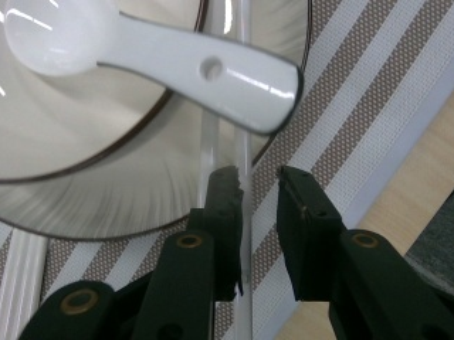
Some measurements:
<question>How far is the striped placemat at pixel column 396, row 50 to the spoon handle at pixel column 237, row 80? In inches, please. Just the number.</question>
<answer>5</answer>
